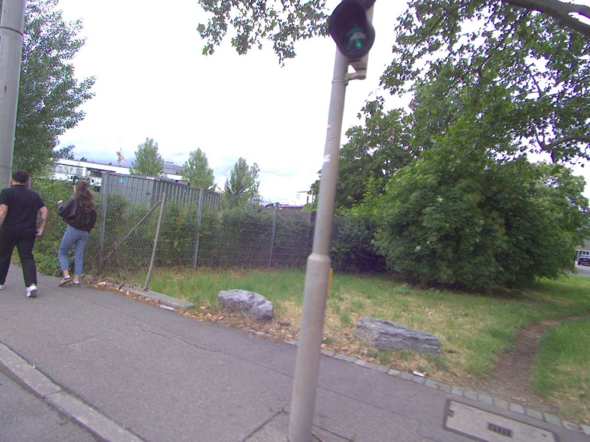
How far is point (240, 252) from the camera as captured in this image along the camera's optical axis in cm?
977

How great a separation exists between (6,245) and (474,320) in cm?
779

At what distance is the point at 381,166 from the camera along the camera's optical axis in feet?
108

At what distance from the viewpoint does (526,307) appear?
9.96 m

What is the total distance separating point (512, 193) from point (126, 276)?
11.3 metres

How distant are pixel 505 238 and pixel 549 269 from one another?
2.24 meters

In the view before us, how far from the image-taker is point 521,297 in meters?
12.2

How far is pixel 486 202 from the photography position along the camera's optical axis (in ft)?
37.9

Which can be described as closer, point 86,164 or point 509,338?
point 509,338

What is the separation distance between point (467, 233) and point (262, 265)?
18.9 feet

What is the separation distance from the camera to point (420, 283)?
498 inches

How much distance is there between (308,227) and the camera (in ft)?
39.0

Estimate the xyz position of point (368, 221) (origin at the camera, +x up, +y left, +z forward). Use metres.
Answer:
(-0.03, -2.81, 14.31)

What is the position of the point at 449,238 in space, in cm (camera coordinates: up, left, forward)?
(-51, -453, 1097)

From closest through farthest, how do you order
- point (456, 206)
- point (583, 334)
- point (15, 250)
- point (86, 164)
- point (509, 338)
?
point (15, 250), point (509, 338), point (583, 334), point (456, 206), point (86, 164)

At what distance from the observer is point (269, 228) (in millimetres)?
10596

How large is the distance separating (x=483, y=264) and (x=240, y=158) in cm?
5029

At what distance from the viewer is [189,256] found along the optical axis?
9.11 meters

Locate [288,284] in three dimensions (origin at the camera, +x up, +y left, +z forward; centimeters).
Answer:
(-139, 17, 823)

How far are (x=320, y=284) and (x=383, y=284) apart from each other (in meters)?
2.28

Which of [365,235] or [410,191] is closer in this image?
[410,191]

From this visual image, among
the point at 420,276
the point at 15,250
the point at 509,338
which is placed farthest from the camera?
the point at 420,276

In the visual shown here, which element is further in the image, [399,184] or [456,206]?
[399,184]
